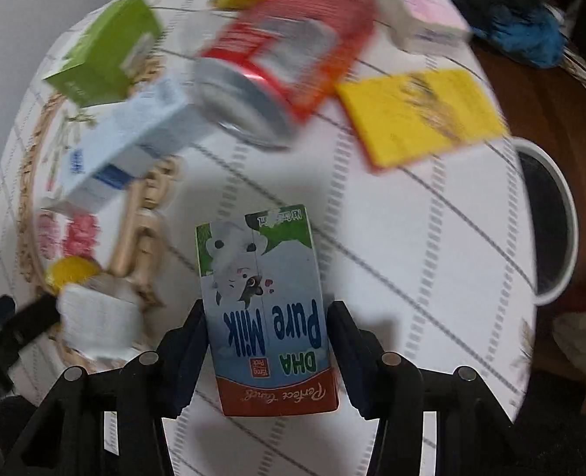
**depth of the milk carton @ column 267, row 317
Use millimeters. Reply in plain English.**
The scene depth at the milk carton @ column 267, row 317 is 99 millimeters.

**Tell me the distance from the viewpoint to the surface at column 471, row 307. Use millimeters. Reply in plain English.**
The surface at column 471, row 307 is at a depth of 121 millimeters.

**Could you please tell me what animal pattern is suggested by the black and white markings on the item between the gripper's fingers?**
Cow-like patches

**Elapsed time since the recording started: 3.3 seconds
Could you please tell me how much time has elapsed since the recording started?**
3.3 seconds have elapsed since the recording started.

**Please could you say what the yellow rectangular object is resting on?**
A white surface

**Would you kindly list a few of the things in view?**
Gripper fingers, small green carton, red cylinder, yellow block, white surface

